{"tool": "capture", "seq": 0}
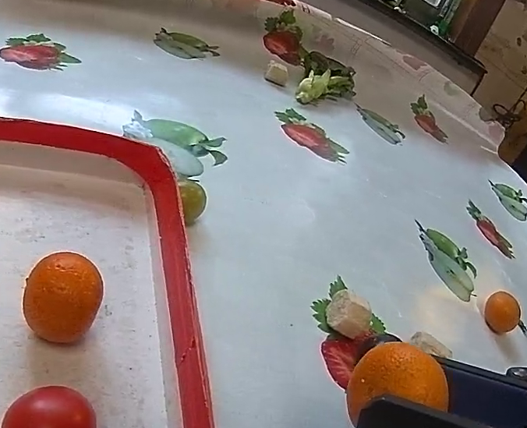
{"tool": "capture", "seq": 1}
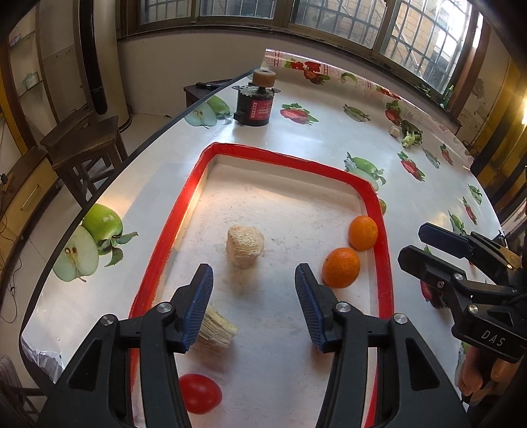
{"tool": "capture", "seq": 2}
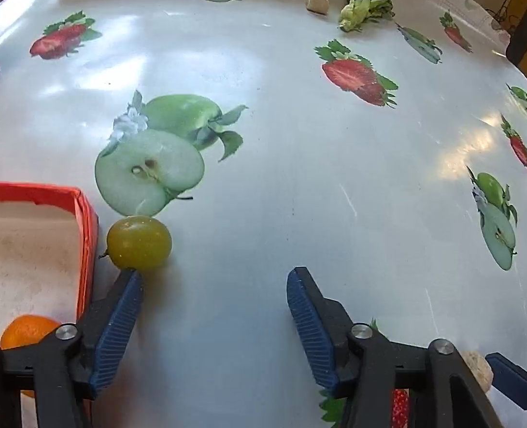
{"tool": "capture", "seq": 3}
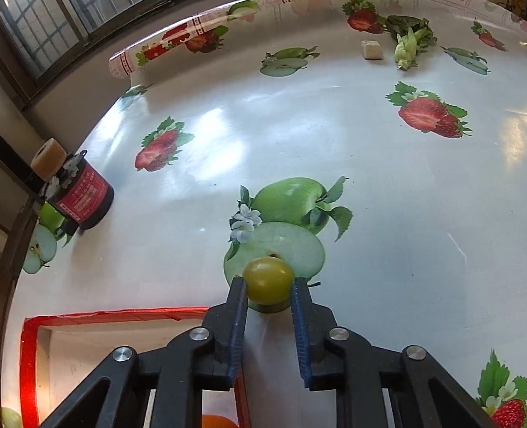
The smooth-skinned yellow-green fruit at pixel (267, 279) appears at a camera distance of 12.3 centimetres.
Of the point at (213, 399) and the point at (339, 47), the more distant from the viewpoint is the point at (339, 47).
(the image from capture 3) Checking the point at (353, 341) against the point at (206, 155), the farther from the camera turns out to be the point at (206, 155).
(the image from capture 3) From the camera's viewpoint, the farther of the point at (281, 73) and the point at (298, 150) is the point at (281, 73).
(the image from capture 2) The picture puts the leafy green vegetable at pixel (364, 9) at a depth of 26.4 centimetres.
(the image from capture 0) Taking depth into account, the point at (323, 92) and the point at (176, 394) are 46.0 centimetres apart.
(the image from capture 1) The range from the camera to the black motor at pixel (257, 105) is 27.5 centimetres.
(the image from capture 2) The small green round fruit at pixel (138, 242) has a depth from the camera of 11.5 centimetres.
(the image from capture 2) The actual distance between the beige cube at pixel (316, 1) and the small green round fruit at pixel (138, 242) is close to 31.3 centimetres.
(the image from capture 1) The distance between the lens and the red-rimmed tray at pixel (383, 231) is 18.2 centimetres.
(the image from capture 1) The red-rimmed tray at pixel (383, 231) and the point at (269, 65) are 45.0 centimetres apart.
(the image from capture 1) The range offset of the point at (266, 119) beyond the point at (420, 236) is 16.9 centimetres.
